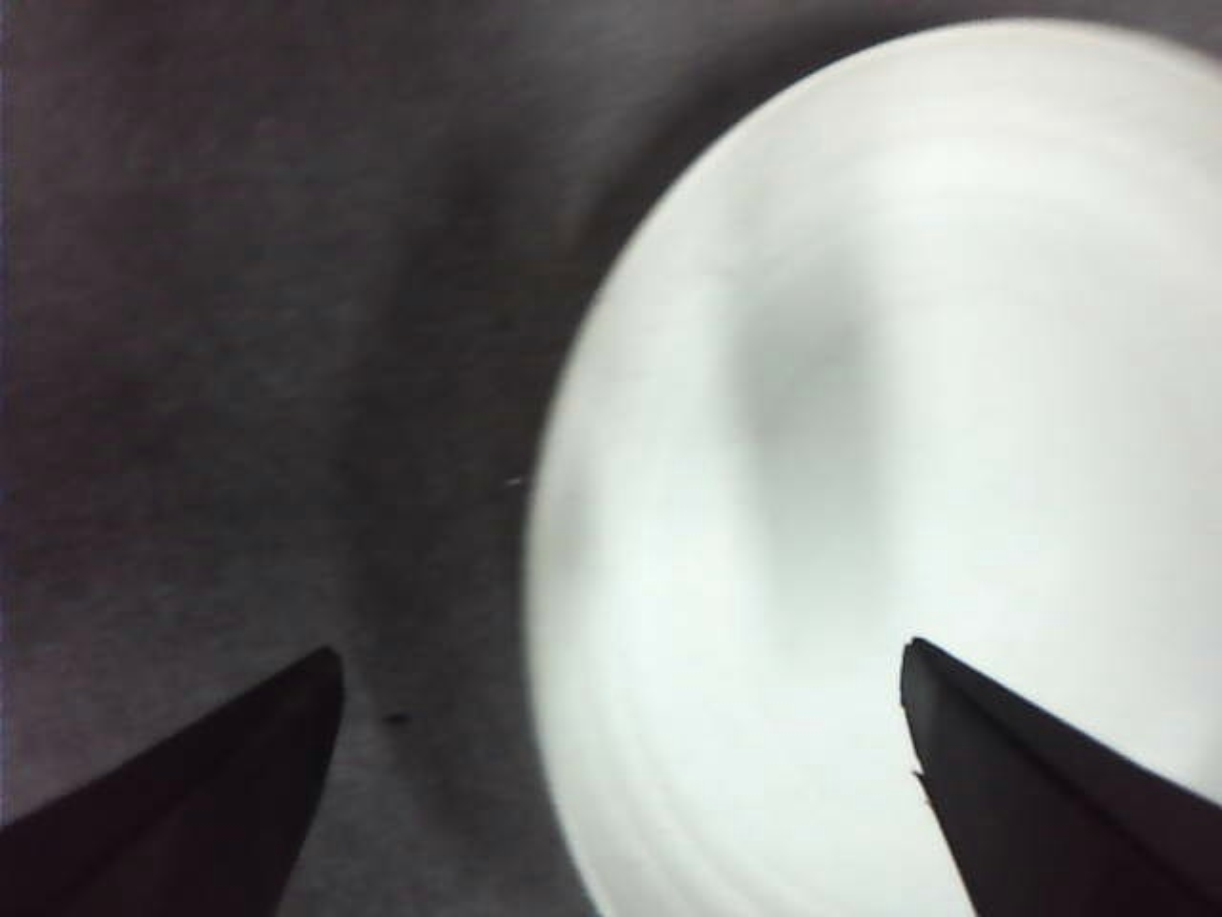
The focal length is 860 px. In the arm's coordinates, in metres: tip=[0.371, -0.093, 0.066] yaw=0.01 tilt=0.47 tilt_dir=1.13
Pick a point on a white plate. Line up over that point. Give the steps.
White plate: at (892, 386)
Spot straight below the gripper: (597, 641)
Error right in the image ≈ 0.063 m
Error up in the image ≈ 0.047 m
Image right, in the arm's axes = (cos(yaw), sin(yaw)) = (cos(0.01), sin(0.01)) = (1.000, 0.010)
Image up, in the arm's axes = (-sin(yaw), cos(yaw)) = (-0.010, 1.000)
Move = error right × image right + error up × image up = 0.063 × (1.000, 0.010) + 0.047 × (-0.010, 1.000) = (0.063, 0.048) m
Goal = tip + move = (0.371, -0.093) + (0.063, 0.048) = (0.434, -0.045) m
Distance to move = √(0.063² + 0.048²) = 0.079 m
Lined up before moving (within 0.02 m)? 0.079 ≥ 0.02, so no
